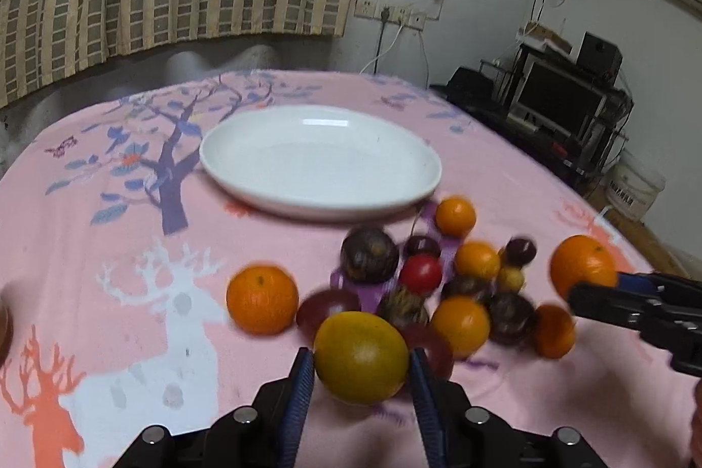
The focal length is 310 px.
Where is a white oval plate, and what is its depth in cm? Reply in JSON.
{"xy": [320, 159], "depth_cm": 33.4}
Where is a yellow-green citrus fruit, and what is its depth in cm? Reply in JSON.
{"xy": [361, 357], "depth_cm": 11.1}
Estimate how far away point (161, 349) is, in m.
0.16
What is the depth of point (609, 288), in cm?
12.0
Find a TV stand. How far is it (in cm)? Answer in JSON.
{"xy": [568, 64], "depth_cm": 93.6}
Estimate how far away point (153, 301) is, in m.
0.18
